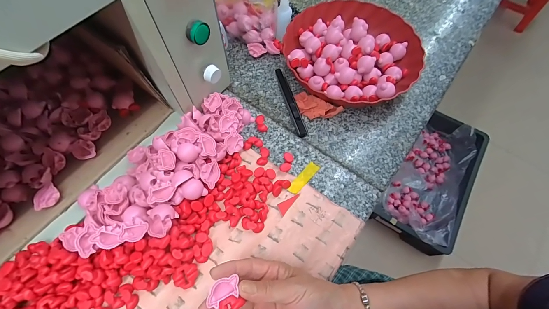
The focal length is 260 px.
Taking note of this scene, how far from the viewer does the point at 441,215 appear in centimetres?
106.2

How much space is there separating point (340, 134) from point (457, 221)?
865 millimetres

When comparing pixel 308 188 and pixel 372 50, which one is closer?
pixel 308 188

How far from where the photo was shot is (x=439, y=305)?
283mm

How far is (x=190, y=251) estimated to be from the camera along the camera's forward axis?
0.326 m

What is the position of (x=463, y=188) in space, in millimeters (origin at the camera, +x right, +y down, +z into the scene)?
(792, 141, 1073)

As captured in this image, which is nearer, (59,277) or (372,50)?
(59,277)

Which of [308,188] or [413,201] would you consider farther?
[413,201]

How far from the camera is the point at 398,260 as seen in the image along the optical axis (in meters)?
1.066

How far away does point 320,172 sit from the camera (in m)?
0.399

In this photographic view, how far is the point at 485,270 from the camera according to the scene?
1.031ft

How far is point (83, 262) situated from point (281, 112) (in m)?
0.354

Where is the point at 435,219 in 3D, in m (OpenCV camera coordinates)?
(0.677, 0.275, 1.078)

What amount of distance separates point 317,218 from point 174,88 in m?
0.271

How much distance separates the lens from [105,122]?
401 mm

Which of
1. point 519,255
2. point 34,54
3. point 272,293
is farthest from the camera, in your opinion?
point 519,255

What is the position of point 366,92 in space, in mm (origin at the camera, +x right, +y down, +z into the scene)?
(161, -110, 450)

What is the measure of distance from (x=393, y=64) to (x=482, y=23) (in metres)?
0.283

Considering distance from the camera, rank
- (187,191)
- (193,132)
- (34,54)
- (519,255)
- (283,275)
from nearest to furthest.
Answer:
(34,54), (283,275), (187,191), (193,132), (519,255)

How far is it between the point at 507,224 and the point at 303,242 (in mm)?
1250

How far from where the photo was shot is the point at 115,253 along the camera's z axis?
12.20 inches

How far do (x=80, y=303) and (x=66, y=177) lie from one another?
0.174m

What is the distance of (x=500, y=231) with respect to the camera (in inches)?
44.22
